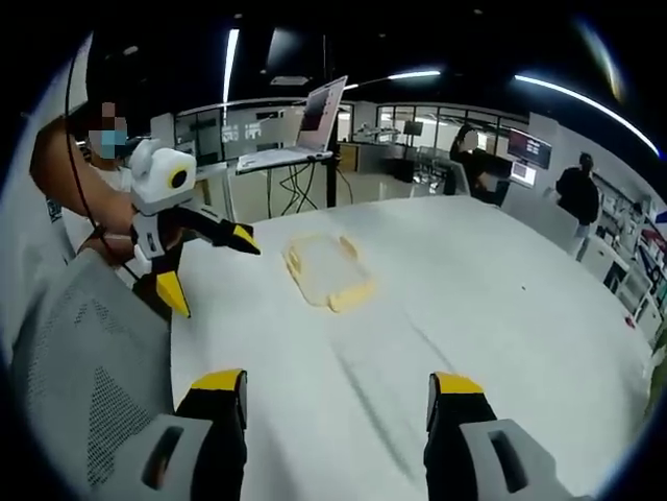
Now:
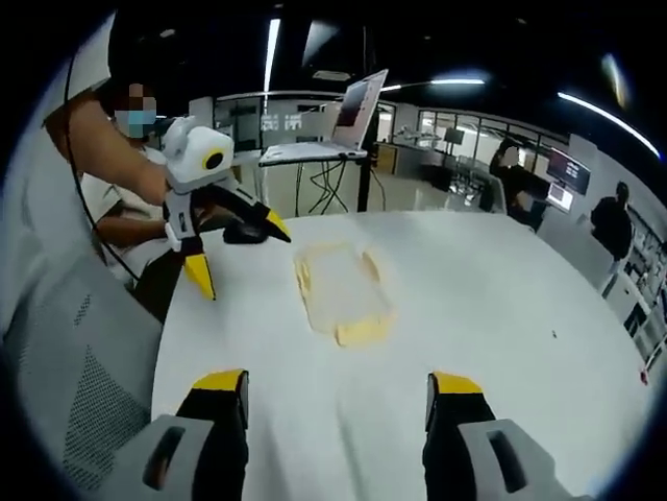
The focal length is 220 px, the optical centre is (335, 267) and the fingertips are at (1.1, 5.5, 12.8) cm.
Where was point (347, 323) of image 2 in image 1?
[337, 292]
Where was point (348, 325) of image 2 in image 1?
[338, 294]
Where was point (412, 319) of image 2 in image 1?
[392, 287]
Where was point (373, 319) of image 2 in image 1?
[358, 288]
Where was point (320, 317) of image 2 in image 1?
[313, 293]
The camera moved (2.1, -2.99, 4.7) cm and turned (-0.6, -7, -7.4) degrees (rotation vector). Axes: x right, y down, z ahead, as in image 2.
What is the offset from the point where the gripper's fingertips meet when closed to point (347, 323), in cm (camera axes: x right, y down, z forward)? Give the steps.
In image 1: (337, 292)
Lens distortion: small
Corrected for the turn = (337, 292) rotated by (0.6, 7, 7.4) degrees = (361, 292)
Shift in y = 292 - 323 = -31 px
Pixels from centre = 292 - 267 = 25 px
Depth = (focal length * move down - pixels from centre * move ahead) / shift = (220 * (-2.99) - 25 * 4.7) / (-31) = (-657.8 - 117.5) / (-31) = -775.3 / (-31) = 25.0 cm
Right of the camera = (x - centre x) * depth / focal length = (347 - 335) * 25.0 / 220 = 1.4 cm
Down from the camera = (y - centre y) * depth / focal length = (323 - 267) * 25.0 / 220 = 6.4 cm
From the fingertips = (right, down, depth) - fingertips = (1.4, 6.4, 25.0) - (1.1, 5.5, 12.8) = (0.3, 0.9, 12.2) cm
If I closed now, would that point be between the fingertips? no
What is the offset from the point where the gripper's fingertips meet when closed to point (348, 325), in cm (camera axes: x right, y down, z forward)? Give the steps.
In image 1: (338, 294)
Lens distortion: small
Corrected for the turn = (338, 294) rotated by (0.6, 7, 7.4) degrees = (362, 294)
Shift in y = 294 - 325 = -31 px
Pixels from centre = 294 - 267 = 27 px
Depth = (focal length * move down - pixels from centre * move ahead) / shift = (220 * (-2.99) - 27 * 4.7) / (-31) = (-657.8 - 126.9) / (-31) = -784.7 / (-31) = 25.3 cm
Right of the camera: about 1.6 cm
Down from the camera: about 6.8 cm
From the fingertips = (right, down, depth) - fingertips = (1.6, 6.8, 25.3) - (1.1, 5.5, 12.8) = (0.5, 1.3, 12.5) cm
If I closed now, would that point be between the fingertips? no
